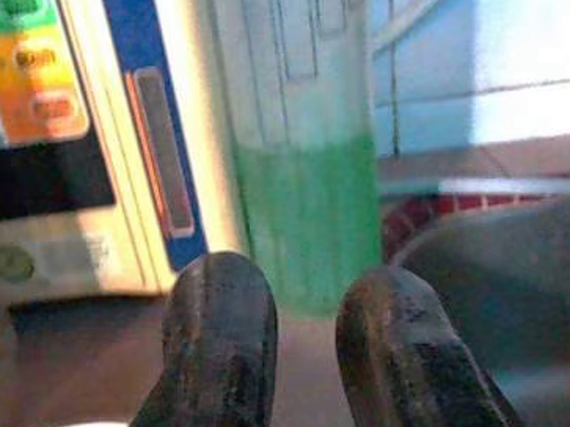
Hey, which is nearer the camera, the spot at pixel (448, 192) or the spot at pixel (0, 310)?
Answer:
The spot at pixel (0, 310)
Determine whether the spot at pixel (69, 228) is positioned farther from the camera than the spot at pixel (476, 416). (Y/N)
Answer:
Y
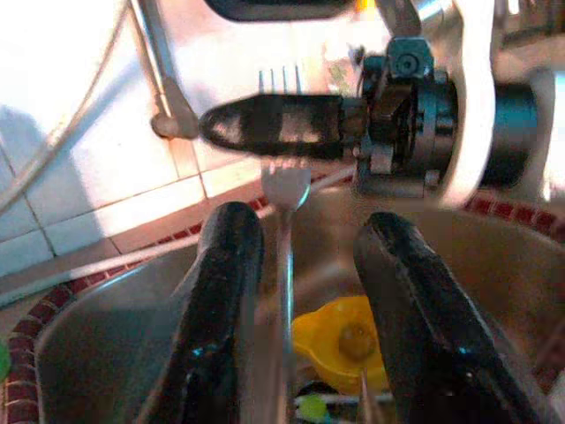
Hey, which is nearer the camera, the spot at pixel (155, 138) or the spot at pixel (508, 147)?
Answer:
The spot at pixel (508, 147)
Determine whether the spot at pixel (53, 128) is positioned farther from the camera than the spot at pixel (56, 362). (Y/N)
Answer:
Y
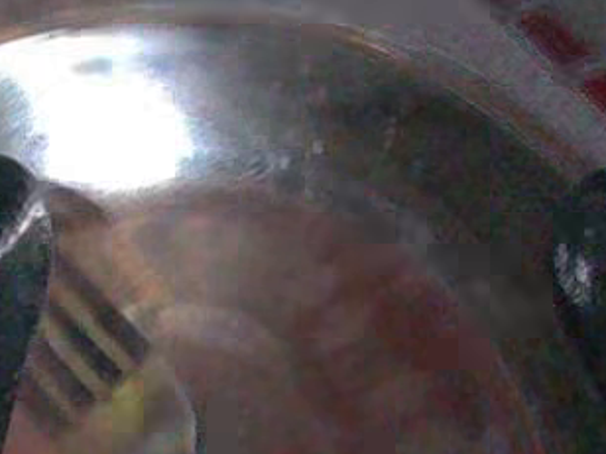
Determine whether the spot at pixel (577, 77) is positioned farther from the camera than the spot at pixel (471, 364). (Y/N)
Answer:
Y
